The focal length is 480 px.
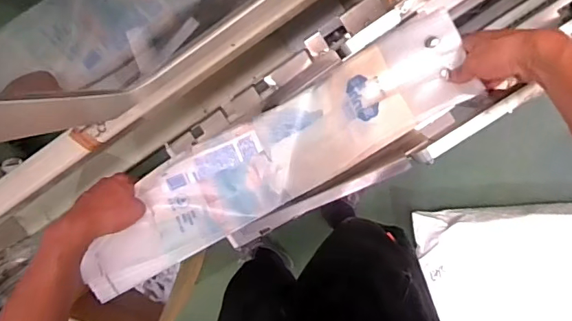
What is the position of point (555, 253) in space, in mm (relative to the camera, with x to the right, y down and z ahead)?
(659, 227, 1190)

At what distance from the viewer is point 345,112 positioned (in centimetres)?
64.5

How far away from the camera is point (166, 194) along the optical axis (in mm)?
659

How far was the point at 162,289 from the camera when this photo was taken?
1.376m

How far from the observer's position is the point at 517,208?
4.524 ft

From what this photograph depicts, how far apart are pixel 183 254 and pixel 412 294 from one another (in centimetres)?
34.7

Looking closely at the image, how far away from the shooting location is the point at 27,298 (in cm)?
47.3

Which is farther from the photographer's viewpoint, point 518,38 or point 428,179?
point 428,179

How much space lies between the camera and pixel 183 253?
646mm

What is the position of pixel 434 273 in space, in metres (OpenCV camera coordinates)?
(0.411, 0.315, 1.347)

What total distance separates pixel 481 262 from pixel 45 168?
109.6cm

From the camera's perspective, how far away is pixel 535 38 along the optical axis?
482mm

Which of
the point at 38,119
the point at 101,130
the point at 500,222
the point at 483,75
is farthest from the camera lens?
the point at 500,222

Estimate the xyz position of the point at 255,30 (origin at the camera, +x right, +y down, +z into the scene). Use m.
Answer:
(-0.038, -0.162, 0.599)

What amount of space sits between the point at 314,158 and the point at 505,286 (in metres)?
0.837

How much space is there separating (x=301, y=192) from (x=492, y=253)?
81.3 centimetres

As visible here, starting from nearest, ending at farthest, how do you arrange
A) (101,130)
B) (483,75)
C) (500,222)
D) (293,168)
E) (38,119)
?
1. (483,75)
2. (101,130)
3. (293,168)
4. (38,119)
5. (500,222)

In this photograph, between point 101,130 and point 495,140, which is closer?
point 101,130

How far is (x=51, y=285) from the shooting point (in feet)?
1.620

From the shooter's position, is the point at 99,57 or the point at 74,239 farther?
the point at 99,57

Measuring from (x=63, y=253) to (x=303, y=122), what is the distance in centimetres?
35.1

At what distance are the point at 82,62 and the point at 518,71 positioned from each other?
54.2 cm

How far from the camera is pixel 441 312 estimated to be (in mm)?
1325
